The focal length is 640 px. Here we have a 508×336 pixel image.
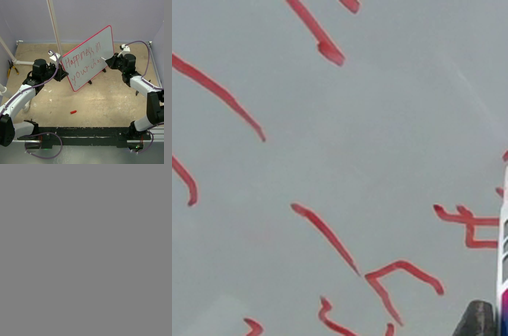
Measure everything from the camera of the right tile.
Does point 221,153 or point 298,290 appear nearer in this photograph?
point 221,153

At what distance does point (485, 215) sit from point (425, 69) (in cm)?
6.0

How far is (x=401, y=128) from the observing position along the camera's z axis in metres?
0.216

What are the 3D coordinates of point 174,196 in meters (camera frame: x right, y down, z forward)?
(-0.051, 0.010, 0.228)

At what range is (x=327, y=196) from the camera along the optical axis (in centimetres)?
22.9

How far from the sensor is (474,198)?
0.744ft

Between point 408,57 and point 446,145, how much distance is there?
0.106 ft

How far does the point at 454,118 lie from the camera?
8.35 inches

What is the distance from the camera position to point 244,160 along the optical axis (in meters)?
0.222

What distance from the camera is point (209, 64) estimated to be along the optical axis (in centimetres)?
20.8

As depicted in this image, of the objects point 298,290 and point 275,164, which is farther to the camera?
point 298,290

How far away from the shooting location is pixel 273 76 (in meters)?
0.210

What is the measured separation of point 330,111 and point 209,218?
0.055 m

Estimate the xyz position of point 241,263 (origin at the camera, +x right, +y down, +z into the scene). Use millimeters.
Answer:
(-33, 34, 240)

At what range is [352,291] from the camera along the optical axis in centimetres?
24.7

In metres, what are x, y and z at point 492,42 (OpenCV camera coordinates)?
(0.046, -0.039, 0.196)

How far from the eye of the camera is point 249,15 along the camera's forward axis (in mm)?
202

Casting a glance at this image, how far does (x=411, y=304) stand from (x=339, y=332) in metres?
0.030

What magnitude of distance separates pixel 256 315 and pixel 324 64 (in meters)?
0.100

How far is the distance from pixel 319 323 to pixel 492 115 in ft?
0.352
